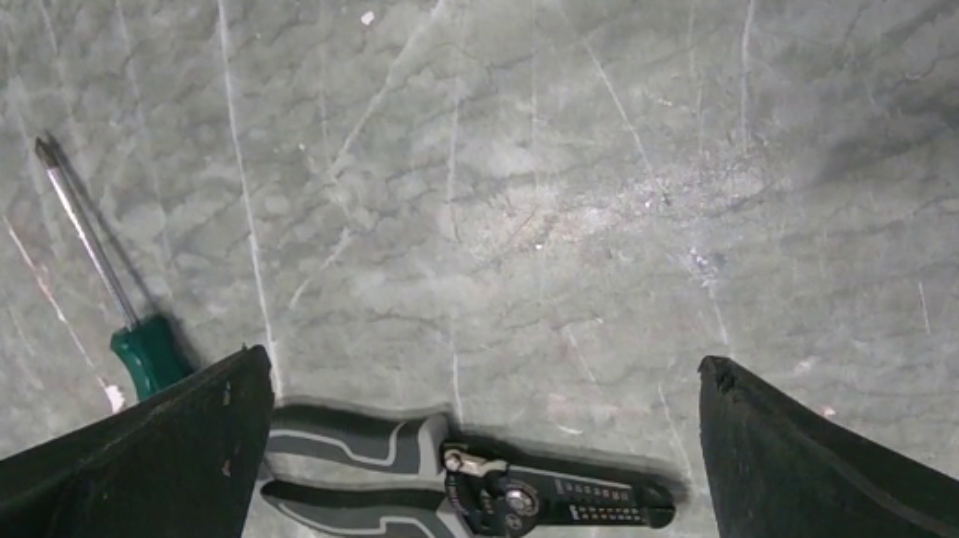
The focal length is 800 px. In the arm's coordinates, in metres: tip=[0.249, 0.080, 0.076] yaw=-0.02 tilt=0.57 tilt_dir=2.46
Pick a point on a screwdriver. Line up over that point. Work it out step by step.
Screwdriver: at (146, 341)
Going straight down, the gripper lands at: (609, 222)
Gap right in the picture ≈ -0.171 m
Gap up in the picture ≈ -0.082 m
Picture right, in the arm's axes = (cos(yaw), sin(yaw)) = (cos(-0.02), sin(-0.02)) = (1.000, -0.020)
Picture up, in the arm's axes = (-sin(yaw), cos(yaw)) = (0.020, 1.000)
Move = gap right * picture right + gap up * picture up = -0.171 * (1.000, -0.020) + (-0.082) * (0.020, 1.000) = (-0.173, -0.079) m
Target = tip + move = (0.249, 0.080) + (-0.173, -0.079) = (0.076, 0.001) m
Distance to move = sqrt((-0.173)^2 + (-0.079)^2) = 0.190 m
Lined up already (within 0.02 m)? 0.190 >= 0.02, so no
